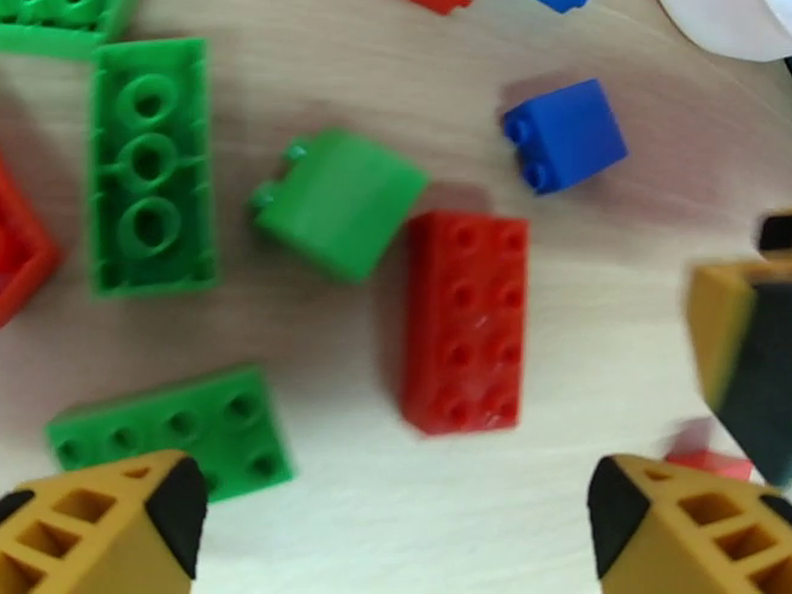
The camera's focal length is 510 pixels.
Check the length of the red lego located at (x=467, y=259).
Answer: ~6.1cm.
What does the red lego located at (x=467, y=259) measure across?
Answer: ~3.4cm.
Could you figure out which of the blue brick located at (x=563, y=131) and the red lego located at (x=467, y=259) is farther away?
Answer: The blue brick.
